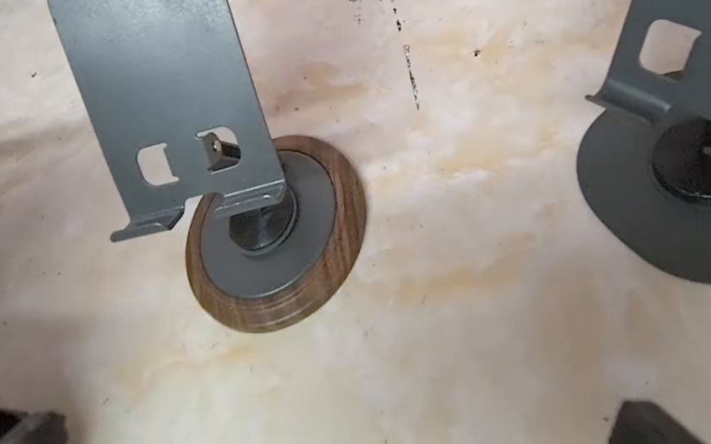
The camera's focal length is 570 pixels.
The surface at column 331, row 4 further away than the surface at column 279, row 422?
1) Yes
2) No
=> 1) Yes
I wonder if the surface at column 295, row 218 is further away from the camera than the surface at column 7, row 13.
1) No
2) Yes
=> 1) No
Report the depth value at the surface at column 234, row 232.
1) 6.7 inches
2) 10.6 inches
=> 2) 10.6 inches
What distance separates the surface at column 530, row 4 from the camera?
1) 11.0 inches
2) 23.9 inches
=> 1) 11.0 inches
